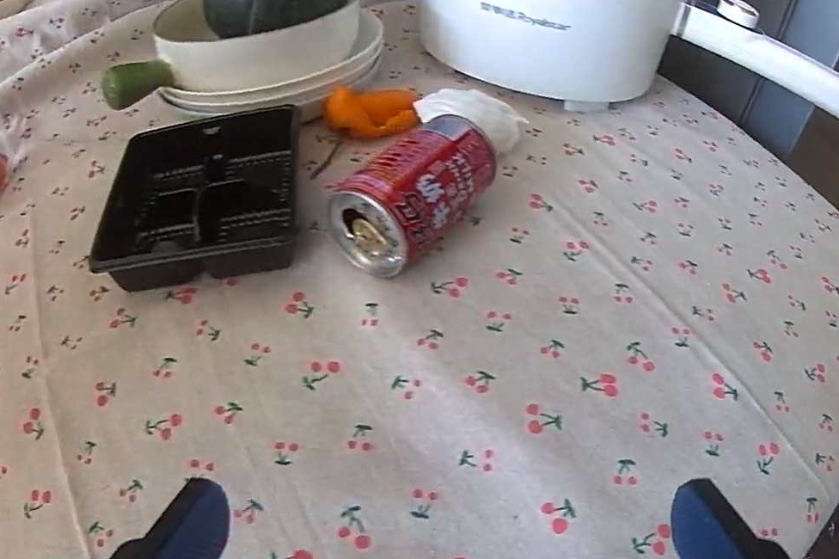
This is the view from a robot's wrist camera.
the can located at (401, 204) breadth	5 cm.
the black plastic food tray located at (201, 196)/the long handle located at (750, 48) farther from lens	The long handle.
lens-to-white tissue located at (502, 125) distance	31 cm.
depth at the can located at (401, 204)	23 cm.
